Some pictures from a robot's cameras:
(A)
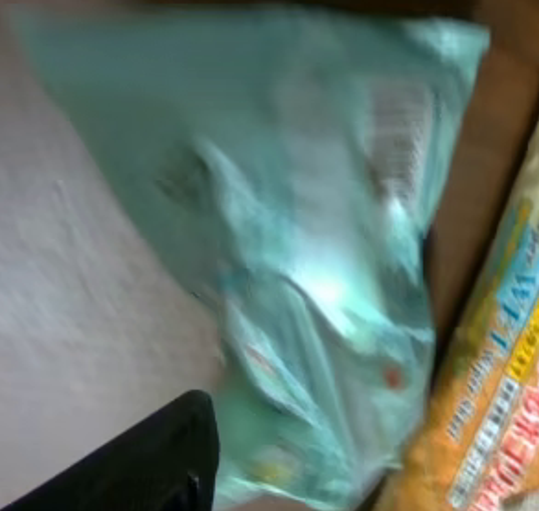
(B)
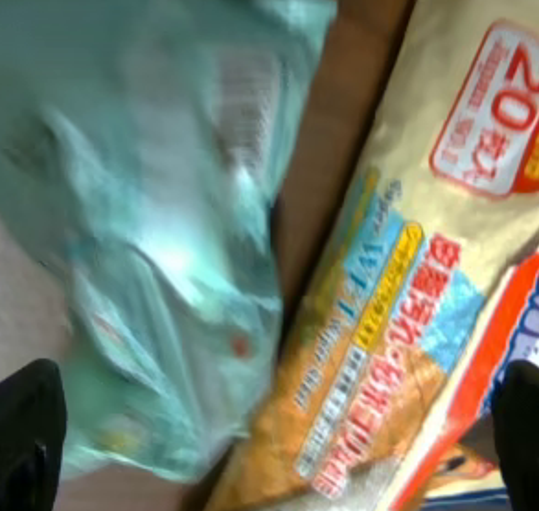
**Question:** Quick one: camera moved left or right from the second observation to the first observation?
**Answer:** left

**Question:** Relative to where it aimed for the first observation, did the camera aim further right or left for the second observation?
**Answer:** right

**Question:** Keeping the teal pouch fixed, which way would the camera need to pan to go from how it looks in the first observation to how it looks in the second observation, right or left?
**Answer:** right

